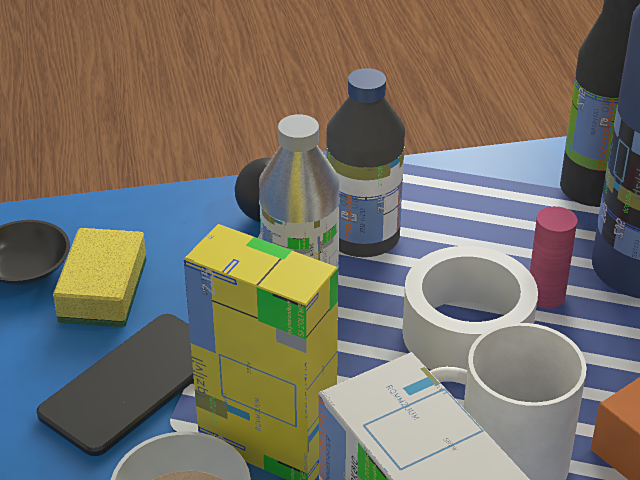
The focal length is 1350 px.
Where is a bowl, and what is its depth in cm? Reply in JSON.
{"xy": [31, 251], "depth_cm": 114.1}
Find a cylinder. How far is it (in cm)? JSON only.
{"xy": [552, 254], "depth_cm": 105.3}
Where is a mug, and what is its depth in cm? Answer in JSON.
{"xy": [525, 377], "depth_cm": 96.3}
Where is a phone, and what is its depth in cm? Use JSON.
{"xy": [122, 387], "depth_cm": 101.0}
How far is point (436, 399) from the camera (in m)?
0.736
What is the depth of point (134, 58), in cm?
300.7
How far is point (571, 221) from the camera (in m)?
1.047
